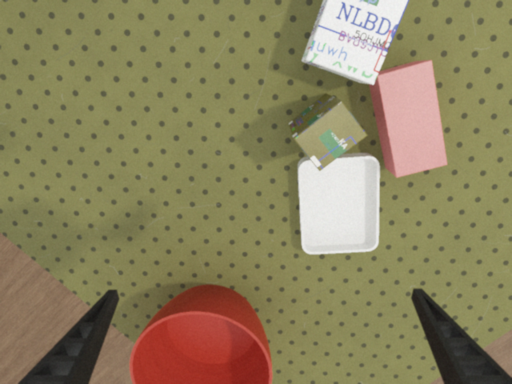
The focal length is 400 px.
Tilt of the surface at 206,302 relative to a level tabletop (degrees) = 84 degrees
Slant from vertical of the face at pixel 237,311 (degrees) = 7 degrees
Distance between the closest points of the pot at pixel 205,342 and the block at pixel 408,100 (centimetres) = 19 centimetres
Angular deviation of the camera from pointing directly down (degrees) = 17 degrees
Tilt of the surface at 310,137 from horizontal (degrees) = 0 degrees
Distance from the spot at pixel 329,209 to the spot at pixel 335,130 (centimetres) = 12 centimetres
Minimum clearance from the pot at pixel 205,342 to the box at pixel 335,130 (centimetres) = 16 centimetres
